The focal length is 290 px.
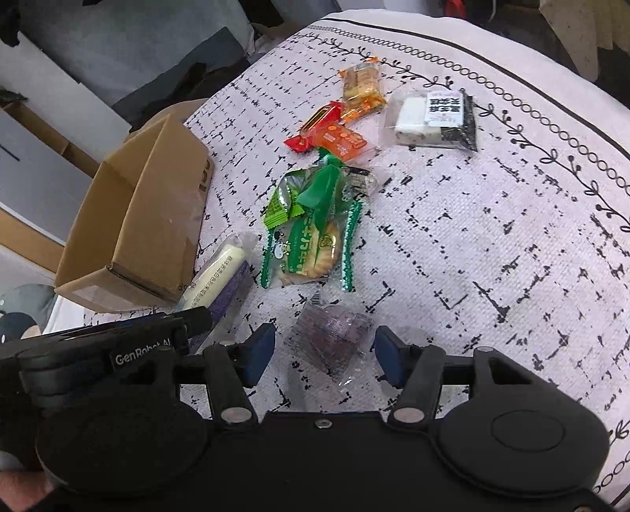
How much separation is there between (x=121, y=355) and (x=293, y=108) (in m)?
0.316

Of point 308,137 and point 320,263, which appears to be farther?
point 308,137

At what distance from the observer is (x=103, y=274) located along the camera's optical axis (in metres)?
0.190

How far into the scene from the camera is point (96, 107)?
115.9 centimetres

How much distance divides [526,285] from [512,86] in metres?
0.193

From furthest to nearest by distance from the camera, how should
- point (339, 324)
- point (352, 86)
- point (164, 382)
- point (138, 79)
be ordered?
1. point (138, 79)
2. point (352, 86)
3. point (339, 324)
4. point (164, 382)

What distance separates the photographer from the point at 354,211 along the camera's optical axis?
0.205m

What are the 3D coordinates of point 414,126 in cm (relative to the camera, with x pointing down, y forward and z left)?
(-10.2, 20.2, -7.1)

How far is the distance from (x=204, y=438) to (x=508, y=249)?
0.614ft

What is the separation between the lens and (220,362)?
3.17 inches

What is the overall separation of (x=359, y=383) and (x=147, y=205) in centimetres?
22.8

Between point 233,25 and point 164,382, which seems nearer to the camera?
point 164,382

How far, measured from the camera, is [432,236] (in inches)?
7.39

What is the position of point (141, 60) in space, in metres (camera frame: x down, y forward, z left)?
(-1.215, 1.230, 1.114)

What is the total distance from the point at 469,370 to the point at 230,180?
1.025 ft

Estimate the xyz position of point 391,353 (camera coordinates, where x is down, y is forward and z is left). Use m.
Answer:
(0.035, 0.104, -0.026)

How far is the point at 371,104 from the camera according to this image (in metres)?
0.239

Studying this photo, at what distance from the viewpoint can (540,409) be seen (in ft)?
0.154

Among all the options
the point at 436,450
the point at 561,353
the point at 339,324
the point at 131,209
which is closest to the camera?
the point at 436,450

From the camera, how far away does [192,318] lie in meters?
0.143

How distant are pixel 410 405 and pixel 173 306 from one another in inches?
10.25

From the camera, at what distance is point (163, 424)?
0.047m

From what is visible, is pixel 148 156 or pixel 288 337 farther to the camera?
pixel 148 156
